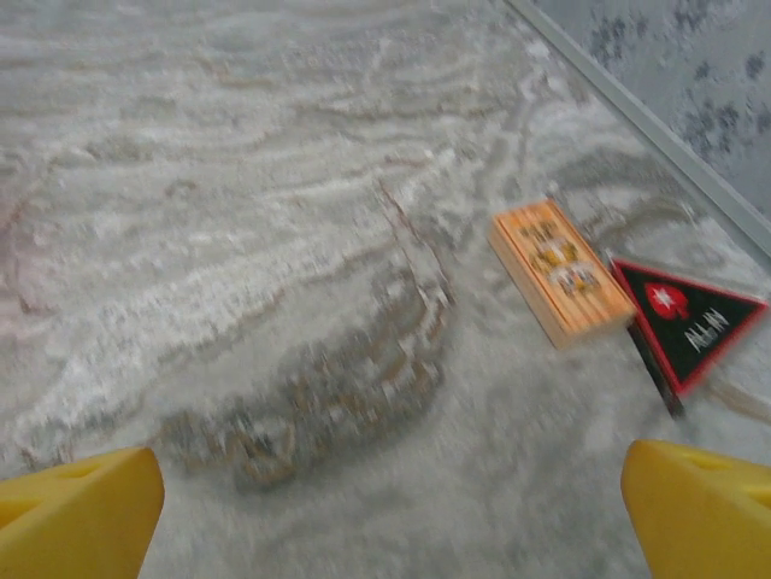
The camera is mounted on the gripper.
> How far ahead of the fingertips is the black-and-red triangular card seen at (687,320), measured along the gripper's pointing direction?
About 8 centimetres, forward only.
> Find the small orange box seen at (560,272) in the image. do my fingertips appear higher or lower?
In the image, the fingertips appear lower than the small orange box seen at (560,272).
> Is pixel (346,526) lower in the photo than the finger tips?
Yep.
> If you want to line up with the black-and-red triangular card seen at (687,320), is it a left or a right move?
Right, I think.
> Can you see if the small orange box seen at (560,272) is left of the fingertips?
Nope
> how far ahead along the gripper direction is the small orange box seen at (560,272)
Approx. 10 centimetres.
